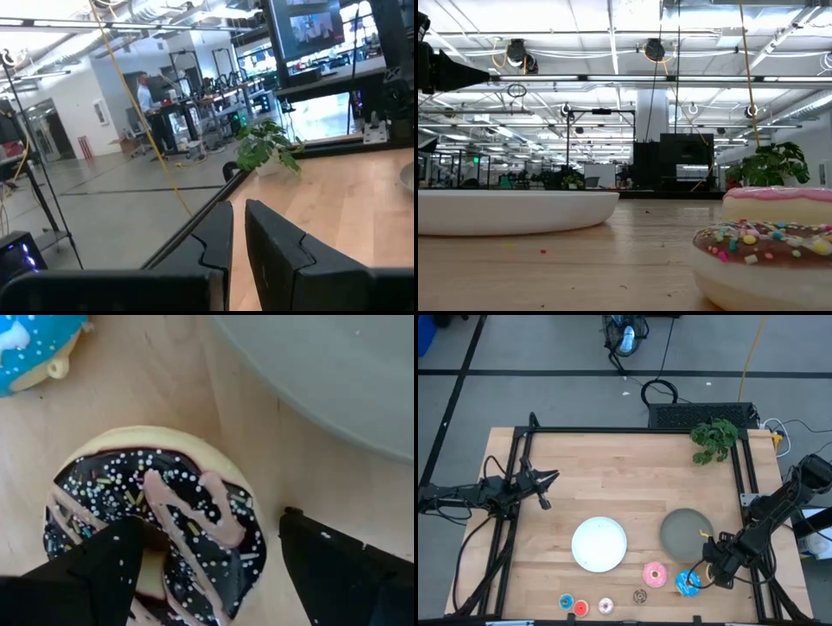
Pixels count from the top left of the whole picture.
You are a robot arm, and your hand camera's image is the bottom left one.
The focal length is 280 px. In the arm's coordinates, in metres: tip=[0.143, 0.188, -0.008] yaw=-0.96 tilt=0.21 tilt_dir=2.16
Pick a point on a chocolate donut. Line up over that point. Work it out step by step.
Chocolate donut: pixel (153, 527)
Going straight down, the gripper lands at: (212, 519)
Error right in the image ≈ -0.016 m
Error up in the image ≈ 0.007 m, after correcting for the viewing angle (in raw pixels, the point is below the landing spot)
Image right, in the arm's axes = (cos(yaw), sin(yaw)) = (cos(-0.96), sin(-0.96)) = (0.574, -0.819)
Image up, in the arm's axes = (-sin(yaw), cos(yaw)) = (0.819, 0.574)
Move = error right × image right + error up × image up = -0.016 × (0.574, -0.819) + 0.007 × (0.819, 0.574) = (-0.003, 0.017) m
Goal = tip + move = (0.143, 0.188) + (-0.003, 0.017) = (0.140, 0.205) m
Length of the move = √((-0.003)² + 0.017²) = 0.017 m
Lined up already (within 0.02 m)? 0.017 < 0.02, so yes
